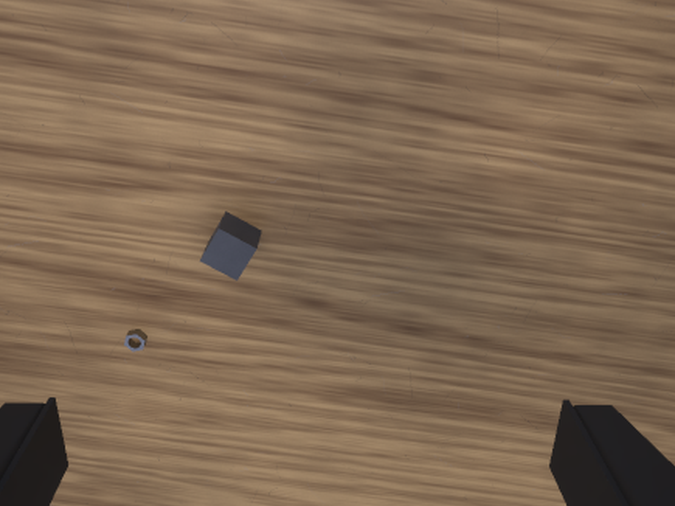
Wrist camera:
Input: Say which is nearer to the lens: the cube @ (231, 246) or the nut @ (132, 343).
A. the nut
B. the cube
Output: B.
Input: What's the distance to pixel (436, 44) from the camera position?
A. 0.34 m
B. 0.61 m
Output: A.
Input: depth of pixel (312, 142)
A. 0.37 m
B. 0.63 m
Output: A.
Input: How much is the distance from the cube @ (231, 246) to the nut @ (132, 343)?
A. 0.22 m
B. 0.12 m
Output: B.
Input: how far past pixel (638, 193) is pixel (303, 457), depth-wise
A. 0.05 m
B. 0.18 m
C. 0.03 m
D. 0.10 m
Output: D.
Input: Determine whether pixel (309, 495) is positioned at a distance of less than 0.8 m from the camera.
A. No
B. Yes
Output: B.
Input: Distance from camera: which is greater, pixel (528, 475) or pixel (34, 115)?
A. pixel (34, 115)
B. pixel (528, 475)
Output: B.
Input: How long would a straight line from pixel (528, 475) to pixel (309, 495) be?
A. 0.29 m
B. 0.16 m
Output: B.
